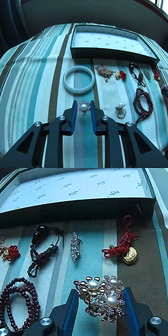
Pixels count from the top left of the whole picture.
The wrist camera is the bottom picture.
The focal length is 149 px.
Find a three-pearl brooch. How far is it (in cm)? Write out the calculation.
Location: (103, 297)
Endpoints: (98, 276), (100, 315)
Apparent span = sqrt((100 - 98)^2 + (315 - 276)^2) = 39 px
True span ≈ 3.3 cm
Distance = focal length * true span / apparent span = 149 * 3.3 / 39 = 12.6 cm
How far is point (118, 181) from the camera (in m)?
0.27
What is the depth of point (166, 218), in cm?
19.2
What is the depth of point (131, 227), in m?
0.19
